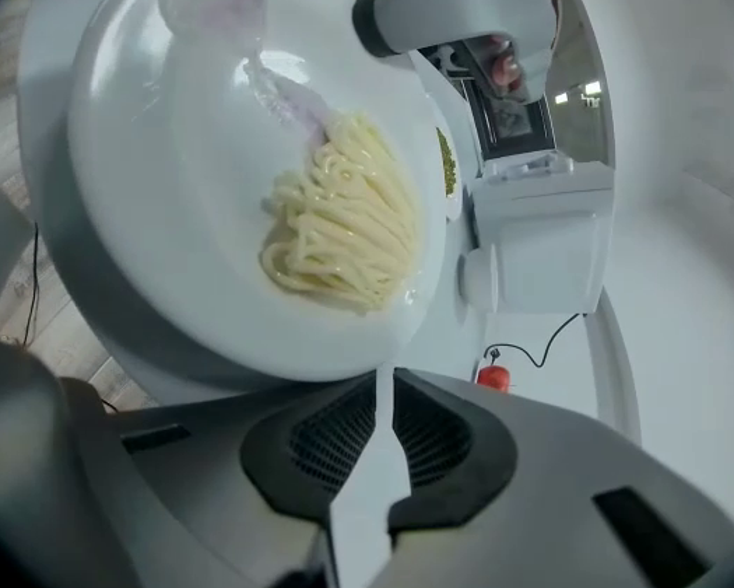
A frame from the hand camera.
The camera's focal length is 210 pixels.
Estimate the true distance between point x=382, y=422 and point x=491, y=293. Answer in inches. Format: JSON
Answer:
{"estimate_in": 7.8}
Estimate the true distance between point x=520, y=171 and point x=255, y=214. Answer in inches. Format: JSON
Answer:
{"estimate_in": 15.3}
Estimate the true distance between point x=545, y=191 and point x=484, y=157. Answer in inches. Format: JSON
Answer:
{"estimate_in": 17.4}
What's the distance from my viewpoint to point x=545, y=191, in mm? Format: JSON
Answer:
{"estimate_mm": 237}
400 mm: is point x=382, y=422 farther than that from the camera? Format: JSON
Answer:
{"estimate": false}
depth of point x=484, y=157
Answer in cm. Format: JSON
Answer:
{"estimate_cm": 54.8}
